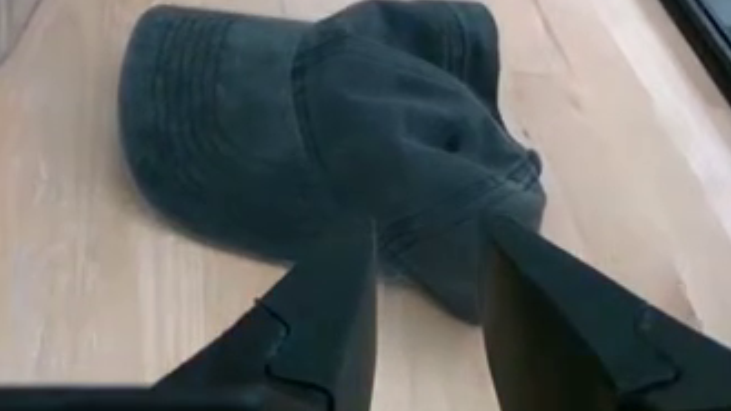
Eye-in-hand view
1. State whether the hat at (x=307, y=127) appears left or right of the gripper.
Left.
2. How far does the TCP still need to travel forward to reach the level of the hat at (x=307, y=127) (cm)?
About 19.1cm.
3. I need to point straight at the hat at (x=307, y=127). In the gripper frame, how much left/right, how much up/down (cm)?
3.0cm to the left; 5.5cm down.
